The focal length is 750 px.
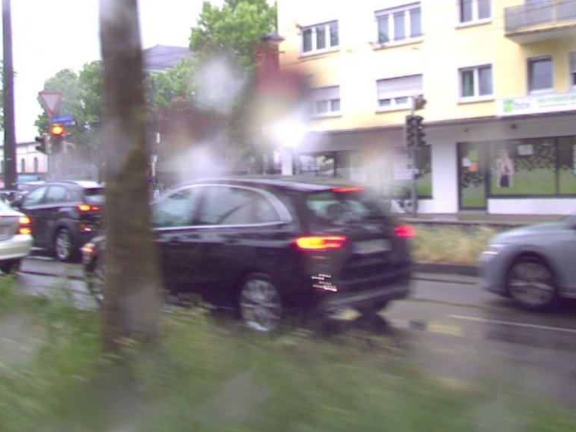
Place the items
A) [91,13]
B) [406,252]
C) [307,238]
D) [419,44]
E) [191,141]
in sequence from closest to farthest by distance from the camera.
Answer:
[91,13]
[307,238]
[406,252]
[419,44]
[191,141]

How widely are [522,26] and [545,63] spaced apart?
1.87 metres

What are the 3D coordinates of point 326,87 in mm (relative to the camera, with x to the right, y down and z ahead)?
(1692, -5406, 32252)

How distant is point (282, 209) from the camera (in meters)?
7.16

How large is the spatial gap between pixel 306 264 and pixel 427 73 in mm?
23213

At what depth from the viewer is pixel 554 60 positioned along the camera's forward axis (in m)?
24.9

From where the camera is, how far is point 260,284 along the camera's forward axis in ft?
23.4

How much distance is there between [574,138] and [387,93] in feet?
26.6

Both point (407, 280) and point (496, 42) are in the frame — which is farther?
point (496, 42)

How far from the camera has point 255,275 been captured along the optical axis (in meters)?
7.35

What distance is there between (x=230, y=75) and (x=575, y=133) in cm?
2551

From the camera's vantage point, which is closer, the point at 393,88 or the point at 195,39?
the point at 393,88

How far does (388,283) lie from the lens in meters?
7.19

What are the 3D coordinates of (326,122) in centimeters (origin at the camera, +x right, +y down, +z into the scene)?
(169, -395, 3237)

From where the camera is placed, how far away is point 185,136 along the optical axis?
77427 mm

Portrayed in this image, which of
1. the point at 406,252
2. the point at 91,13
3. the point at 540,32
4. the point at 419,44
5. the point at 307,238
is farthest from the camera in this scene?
the point at 419,44

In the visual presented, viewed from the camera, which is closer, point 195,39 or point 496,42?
point 496,42

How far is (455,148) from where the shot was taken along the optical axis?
91.5 feet

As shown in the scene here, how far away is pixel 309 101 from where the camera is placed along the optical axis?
33007 millimetres

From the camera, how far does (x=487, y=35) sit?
26.6m

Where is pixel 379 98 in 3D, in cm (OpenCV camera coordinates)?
(377, -468, 3039)

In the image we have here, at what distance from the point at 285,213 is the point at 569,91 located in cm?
2036

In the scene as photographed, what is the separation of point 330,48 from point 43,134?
150 ft
